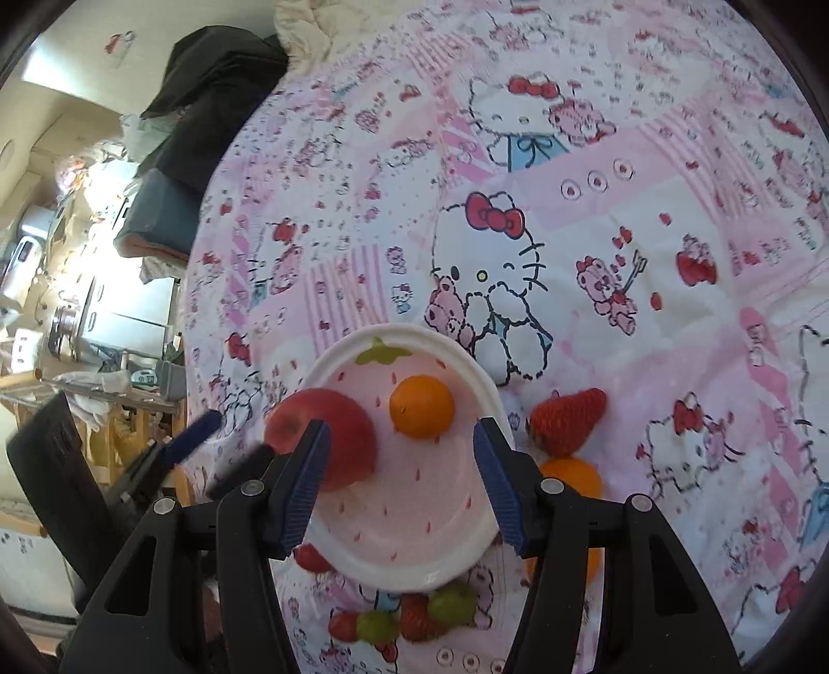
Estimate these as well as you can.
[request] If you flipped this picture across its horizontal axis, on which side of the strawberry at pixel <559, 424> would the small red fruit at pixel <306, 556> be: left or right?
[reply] left
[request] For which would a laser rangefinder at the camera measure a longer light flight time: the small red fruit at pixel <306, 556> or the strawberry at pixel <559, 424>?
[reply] the small red fruit
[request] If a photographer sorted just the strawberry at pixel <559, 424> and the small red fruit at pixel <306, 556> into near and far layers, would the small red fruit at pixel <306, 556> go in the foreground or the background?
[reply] the background
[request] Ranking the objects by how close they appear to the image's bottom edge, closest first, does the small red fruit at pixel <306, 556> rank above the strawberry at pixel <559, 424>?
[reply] yes
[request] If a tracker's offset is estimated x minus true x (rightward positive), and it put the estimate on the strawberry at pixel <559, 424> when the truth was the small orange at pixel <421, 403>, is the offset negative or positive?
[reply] positive
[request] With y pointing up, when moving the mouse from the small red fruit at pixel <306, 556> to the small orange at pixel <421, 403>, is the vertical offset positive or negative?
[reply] positive
